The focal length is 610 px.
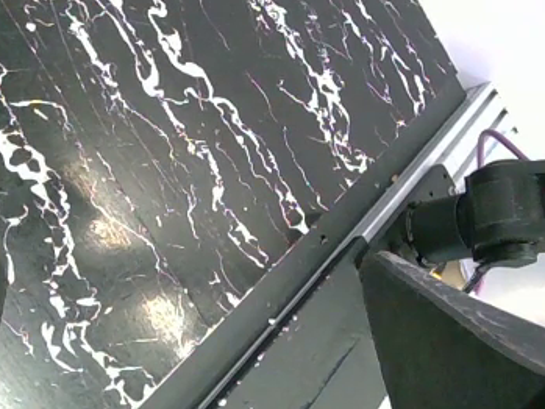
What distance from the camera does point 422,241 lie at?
0.616 meters

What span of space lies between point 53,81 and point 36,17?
0.049 metres

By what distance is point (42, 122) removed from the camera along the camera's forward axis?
397mm

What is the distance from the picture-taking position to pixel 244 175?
51.2cm

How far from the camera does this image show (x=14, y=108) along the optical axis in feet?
1.262

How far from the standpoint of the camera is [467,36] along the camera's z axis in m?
0.826

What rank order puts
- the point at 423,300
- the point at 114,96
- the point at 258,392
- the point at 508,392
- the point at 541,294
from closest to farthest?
the point at 508,392 → the point at 423,300 → the point at 114,96 → the point at 258,392 → the point at 541,294

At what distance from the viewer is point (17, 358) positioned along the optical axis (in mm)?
354

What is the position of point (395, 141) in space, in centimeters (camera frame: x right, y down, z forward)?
(13.1, -6.9, 67.7)

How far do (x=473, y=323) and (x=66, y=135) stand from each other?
35.7 cm

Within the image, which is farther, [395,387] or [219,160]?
[219,160]

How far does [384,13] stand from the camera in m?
0.719

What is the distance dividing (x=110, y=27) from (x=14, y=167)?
14.2cm

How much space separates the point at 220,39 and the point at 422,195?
0.912 ft

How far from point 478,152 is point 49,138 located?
1.791 feet

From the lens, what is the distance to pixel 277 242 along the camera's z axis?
1.710 ft

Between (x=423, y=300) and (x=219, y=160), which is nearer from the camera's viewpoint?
(x=423, y=300)

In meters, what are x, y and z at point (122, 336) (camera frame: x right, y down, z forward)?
(-0.101, 0.089, 0.405)

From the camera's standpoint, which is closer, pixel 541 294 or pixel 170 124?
pixel 170 124

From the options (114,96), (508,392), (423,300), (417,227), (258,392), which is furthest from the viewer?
(417,227)

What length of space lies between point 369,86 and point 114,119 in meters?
0.320

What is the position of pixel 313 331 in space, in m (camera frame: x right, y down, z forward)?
(0.032, 0.106, 0.523)

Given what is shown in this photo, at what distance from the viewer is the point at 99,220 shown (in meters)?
0.411
